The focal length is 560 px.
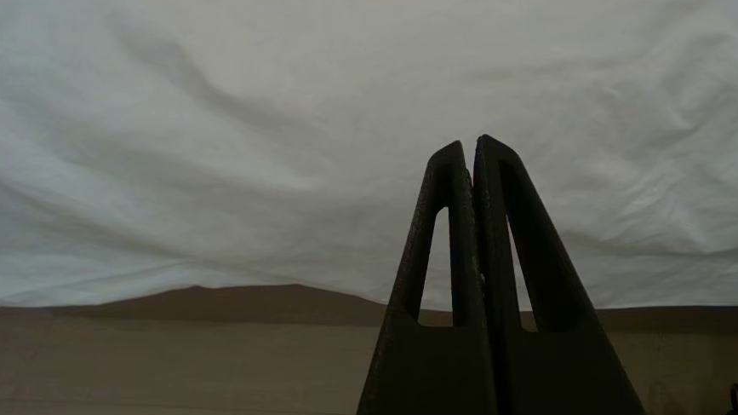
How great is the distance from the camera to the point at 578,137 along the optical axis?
31.6 cm

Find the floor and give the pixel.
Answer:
(88, 379)

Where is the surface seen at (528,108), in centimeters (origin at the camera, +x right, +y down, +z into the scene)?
(9.2, -5.7, 31.1)

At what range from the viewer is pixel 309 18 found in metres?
0.34

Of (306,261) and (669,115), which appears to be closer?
(669,115)

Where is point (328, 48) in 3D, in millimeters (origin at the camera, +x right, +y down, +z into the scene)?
(-23, -94, 329)

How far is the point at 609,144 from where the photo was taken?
318 mm

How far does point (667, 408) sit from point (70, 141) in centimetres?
74.9

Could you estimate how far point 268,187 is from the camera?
1.154 feet

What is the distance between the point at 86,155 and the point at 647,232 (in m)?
0.36

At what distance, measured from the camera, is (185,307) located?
0.89m

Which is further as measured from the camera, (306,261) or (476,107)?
(306,261)

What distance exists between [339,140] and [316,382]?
537mm

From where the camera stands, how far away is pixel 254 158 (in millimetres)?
349

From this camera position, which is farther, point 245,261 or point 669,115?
point 245,261

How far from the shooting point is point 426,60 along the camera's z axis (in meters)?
0.32

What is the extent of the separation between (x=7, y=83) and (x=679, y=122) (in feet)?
1.38

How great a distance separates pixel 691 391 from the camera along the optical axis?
0.72 m
